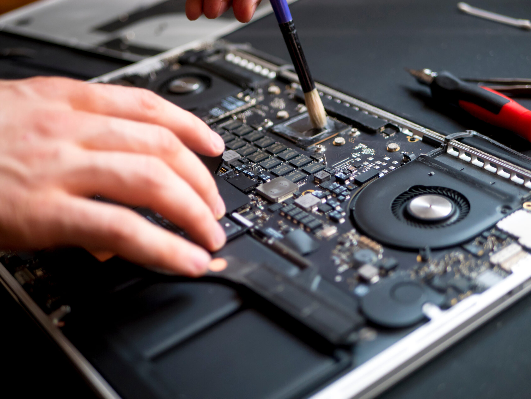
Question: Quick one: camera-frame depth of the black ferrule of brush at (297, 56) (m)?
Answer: About 0.389 metres

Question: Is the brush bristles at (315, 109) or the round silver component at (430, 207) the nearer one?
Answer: The round silver component

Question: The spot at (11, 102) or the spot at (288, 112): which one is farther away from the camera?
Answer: The spot at (288, 112)

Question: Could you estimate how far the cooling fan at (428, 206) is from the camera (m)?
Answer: About 0.314 metres

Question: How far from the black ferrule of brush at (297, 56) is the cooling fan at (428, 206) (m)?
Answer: About 0.119 metres

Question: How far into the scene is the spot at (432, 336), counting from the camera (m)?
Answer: About 0.271 metres

